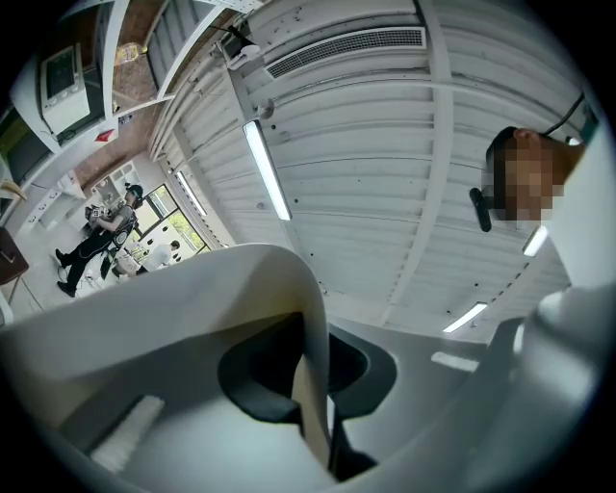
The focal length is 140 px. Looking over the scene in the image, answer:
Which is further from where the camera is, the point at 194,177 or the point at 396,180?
the point at 194,177

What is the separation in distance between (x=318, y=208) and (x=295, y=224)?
605 mm

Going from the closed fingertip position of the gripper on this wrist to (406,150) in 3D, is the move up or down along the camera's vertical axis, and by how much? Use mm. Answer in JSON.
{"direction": "up", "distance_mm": 951}

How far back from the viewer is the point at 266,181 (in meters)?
1.587

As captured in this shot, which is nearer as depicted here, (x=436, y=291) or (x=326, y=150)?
(x=326, y=150)

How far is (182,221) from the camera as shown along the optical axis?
13.056 ft

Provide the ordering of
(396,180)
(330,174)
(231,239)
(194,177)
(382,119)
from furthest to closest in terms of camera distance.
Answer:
(231,239) → (194,177) → (330,174) → (396,180) → (382,119)

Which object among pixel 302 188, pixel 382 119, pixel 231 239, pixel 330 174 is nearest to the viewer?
pixel 382 119

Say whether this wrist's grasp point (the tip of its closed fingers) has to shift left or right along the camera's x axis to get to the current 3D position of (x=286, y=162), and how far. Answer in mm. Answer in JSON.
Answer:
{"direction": "left", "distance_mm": 245}

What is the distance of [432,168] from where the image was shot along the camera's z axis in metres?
1.021

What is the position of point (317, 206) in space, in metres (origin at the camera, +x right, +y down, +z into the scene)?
(0.178, -0.552, 2.029)

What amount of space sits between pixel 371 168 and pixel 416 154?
0.477 metres

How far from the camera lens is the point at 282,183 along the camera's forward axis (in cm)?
199.4

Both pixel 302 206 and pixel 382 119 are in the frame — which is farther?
pixel 302 206

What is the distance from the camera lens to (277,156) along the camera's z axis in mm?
1717

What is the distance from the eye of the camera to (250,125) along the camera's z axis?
1136 mm

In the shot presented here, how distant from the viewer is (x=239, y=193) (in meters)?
2.561

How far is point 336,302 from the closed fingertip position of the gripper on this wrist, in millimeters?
4287

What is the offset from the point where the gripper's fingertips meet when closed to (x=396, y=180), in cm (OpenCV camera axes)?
(95.4, -73.5, 120.1)

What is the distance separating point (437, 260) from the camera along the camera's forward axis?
1648mm

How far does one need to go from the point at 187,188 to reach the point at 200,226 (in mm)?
2140

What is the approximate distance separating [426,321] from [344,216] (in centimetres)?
340.6

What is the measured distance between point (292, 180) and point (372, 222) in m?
1.217

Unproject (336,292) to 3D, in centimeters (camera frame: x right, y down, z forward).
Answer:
(80.0, 119.2, 352.8)

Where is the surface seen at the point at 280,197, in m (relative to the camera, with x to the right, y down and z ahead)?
(-0.286, -0.563, 1.671)

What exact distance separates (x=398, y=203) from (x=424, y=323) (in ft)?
11.052

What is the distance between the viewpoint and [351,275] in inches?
109.33
